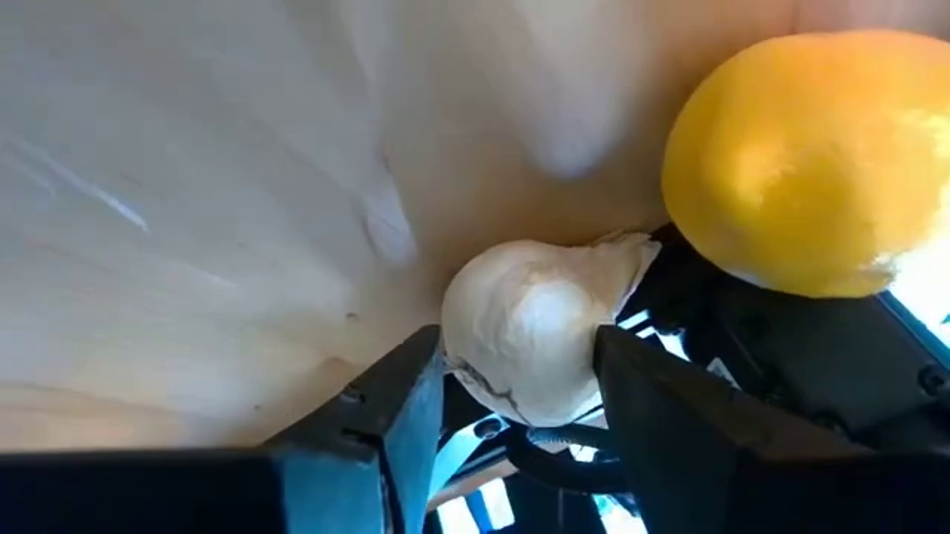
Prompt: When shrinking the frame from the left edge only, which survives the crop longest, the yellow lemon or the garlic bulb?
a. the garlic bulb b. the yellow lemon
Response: b.

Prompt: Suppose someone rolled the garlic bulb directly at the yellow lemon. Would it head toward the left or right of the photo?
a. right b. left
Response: a.

